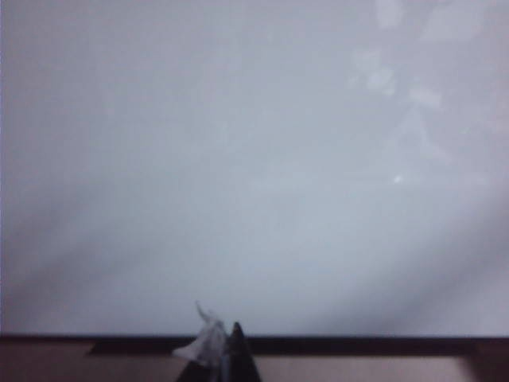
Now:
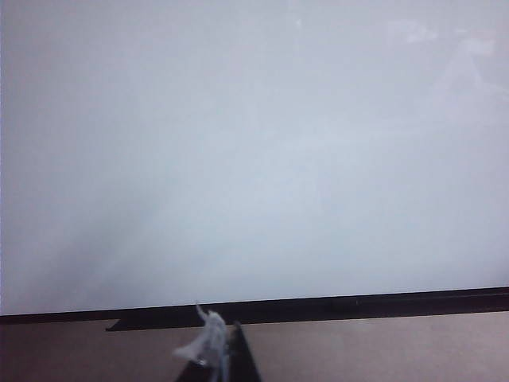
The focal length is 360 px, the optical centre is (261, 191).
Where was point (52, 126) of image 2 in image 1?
[55, 181]
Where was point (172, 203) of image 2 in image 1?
[154, 253]
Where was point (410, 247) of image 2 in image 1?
[347, 303]
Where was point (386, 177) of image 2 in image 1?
[332, 250]
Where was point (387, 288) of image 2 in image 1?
[326, 334]
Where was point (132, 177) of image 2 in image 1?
[121, 229]
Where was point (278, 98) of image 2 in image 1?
[254, 183]
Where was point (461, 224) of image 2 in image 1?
[386, 289]
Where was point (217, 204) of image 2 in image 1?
[193, 257]
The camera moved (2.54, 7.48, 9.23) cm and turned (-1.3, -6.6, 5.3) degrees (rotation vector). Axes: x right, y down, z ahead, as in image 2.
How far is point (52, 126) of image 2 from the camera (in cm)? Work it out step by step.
In image 1: (55, 181)
Lens distortion: small
With the camera's turn undone = (55, 181) rotated by (1.3, 6.6, -5.3) degrees = (106, 190)
Parallax in y = 190 - 126 = 64 px
Pixels from centre = 190 - 191 = -1 px
Depth = (focal length × move down - pixels from centre × move ahead) / parallax = (360 × 7.48 - (-1) × 9.23) / 64 = (2692.8 - (-9.23)) / 64 = 2702.03 / 64 = 42.2 cm
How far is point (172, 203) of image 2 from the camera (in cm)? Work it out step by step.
In image 1: (154, 253)
Lens distortion: small
With the camera's turn undone = (154, 253) rotated by (1.3, 6.6, -5.3) degrees = (204, 251)
Parallax in y = 251 - 203 = 48 px
Pixels from centre = 251 - 191 = 60 px
Depth = (focal length × move down - pixels from centre × move ahead) / parallax = (360 × 7.48 - 60 × 9.23) / 48 = (2692.8 - 553.8) / 48 = 2139 / 48 = 44.6 cm
